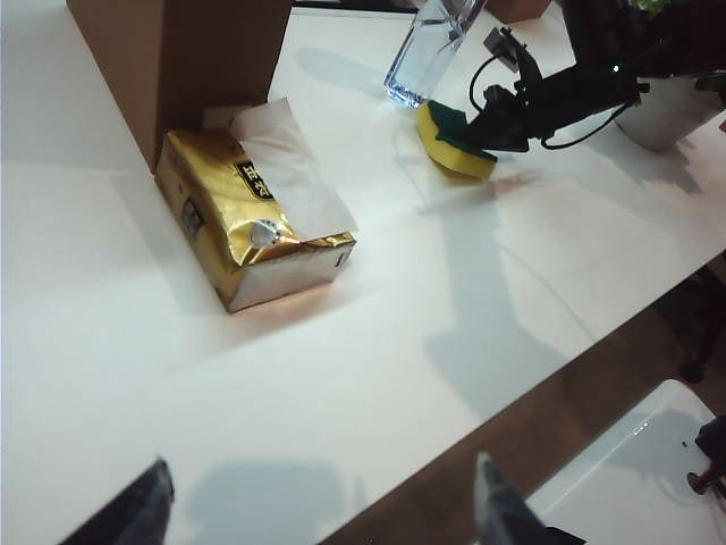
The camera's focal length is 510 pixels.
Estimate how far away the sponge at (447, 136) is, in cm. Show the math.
Real size ≈ 10.6 cm
Edge pixels: (424, 104), (477, 177)
Apparent size = √((477 - 424)² + (177 - 104)²) = 90 px
Distance = focal length · real size / apparent size = 510 · 10.6 / 90 = 60.1 cm
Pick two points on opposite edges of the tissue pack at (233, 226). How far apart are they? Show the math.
Real size ≈ 14.9 cm
Edge pixels: (158, 164), (308, 288)
Apparent size = √((308 - 158)² + (288 - 164)²) = 195 px
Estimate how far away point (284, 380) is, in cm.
36.8
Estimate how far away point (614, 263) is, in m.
0.632
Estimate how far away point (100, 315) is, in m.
0.343
